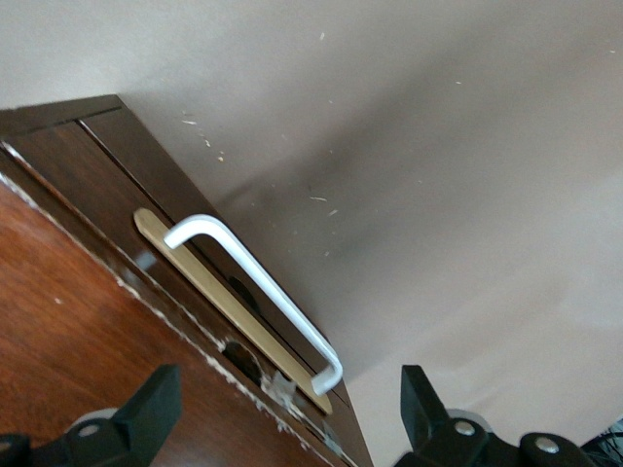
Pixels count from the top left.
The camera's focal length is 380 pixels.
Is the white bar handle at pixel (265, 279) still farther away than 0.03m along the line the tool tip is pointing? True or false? true
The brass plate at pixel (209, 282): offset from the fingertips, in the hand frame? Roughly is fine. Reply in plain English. 0.06m to the left, 0.03m up and 0.08m forward.
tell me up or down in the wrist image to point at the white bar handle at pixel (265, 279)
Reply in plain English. Go up to aim at the white bar handle at pixel (265, 279).
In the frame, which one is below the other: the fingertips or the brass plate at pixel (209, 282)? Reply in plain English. In the frame, the fingertips are below the brass plate at pixel (209, 282).
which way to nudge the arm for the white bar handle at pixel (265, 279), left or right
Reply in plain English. Easy: left.
